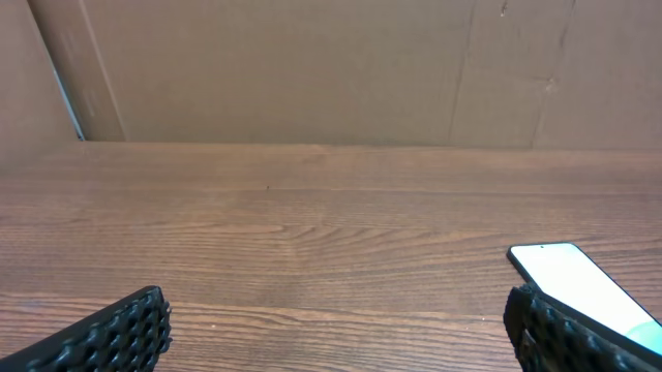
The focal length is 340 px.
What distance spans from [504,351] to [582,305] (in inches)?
3.53

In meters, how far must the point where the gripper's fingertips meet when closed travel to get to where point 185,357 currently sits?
0.225

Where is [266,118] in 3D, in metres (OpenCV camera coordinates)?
(-0.120, -0.125, 0.617)

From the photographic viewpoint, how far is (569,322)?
0.245ft

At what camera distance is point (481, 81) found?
0.549m

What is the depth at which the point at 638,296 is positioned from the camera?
0.305 meters

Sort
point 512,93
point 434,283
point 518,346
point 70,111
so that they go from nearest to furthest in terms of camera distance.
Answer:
point 518,346 < point 434,283 < point 512,93 < point 70,111

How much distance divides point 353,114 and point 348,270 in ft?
1.089

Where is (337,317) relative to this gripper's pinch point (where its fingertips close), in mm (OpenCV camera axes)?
(6, 80, 196)

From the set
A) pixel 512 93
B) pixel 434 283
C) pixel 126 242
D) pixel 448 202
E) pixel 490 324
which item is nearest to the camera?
pixel 490 324

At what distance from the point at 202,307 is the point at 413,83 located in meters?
0.457

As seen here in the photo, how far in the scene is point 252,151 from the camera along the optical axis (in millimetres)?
599

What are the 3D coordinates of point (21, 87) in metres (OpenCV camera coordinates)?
(-0.539, -0.172, 0.578)

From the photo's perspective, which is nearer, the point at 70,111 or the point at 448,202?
the point at 448,202

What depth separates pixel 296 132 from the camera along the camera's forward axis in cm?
62.4

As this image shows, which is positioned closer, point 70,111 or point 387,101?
point 387,101

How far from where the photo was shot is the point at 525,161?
0.544 meters

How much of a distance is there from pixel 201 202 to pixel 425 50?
0.411 meters

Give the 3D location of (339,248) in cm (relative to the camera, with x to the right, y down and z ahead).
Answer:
(0.9, 6.8, 37.0)

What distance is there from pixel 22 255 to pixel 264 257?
0.884 ft

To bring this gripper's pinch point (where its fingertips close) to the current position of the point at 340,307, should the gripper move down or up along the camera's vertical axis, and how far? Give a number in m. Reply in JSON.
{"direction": "down", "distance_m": 0.075}

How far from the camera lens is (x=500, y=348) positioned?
0.263 m

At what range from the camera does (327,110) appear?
596mm

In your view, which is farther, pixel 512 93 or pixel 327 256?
pixel 512 93

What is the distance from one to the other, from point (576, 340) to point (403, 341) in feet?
0.725

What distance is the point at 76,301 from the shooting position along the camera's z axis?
0.311 m

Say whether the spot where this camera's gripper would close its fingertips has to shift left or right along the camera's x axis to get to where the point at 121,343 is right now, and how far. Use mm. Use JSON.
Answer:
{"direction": "left", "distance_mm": 45}
